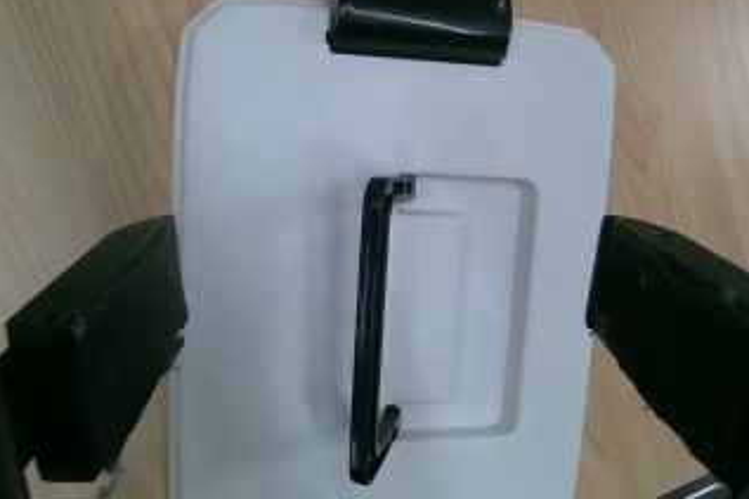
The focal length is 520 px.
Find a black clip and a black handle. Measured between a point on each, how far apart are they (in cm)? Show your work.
Black clip: pixel (424, 8), depth ≈ 18.4 cm
Black handle: pixel (388, 190), depth ≈ 16.4 cm
Offset in the image plane ≈ 6.8 cm
Depth offset = 18.4 - 16.4 = 2.0 cm
Straight-line distance = √(offset in the image plane² + depth offset²) = √(6.8² + 2.0²) = 7.1 cm
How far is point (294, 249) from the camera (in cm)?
19.6
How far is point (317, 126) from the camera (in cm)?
19.2
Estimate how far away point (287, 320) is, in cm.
19.8
